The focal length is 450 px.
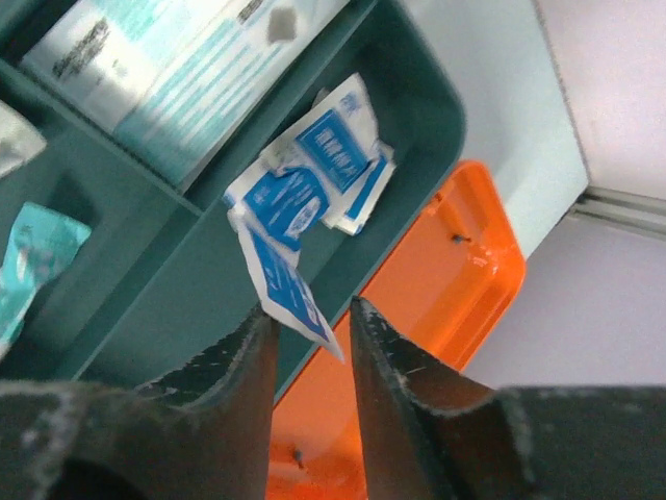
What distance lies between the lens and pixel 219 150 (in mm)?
171

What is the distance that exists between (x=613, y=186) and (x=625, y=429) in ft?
1.819

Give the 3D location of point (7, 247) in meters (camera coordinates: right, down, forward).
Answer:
(-0.104, -0.001, 0.137)

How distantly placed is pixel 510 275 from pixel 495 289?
1.4 centimetres

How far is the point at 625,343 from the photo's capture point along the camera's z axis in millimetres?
428

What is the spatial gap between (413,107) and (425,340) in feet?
0.584

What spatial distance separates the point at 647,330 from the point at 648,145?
0.173 m

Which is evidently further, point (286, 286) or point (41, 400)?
point (286, 286)

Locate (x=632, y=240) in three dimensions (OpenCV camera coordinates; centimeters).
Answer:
(31.7, -1.1, 48.5)

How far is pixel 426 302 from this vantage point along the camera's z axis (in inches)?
12.15

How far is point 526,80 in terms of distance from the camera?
0.403m

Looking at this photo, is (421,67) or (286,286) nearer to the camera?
(286,286)

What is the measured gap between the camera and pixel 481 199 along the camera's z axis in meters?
0.265

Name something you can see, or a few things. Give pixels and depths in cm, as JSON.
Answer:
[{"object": "teal divided tray", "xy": [172, 281], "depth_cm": 17.5}, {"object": "white-and-teal carton", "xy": [172, 73], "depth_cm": 14.5}, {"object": "blue-and-white sachet", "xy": [286, 281], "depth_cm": 14.4}]

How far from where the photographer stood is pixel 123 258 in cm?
16.6

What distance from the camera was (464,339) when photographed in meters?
0.333

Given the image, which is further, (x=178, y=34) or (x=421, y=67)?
(x=421, y=67)

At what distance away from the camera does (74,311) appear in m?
0.162
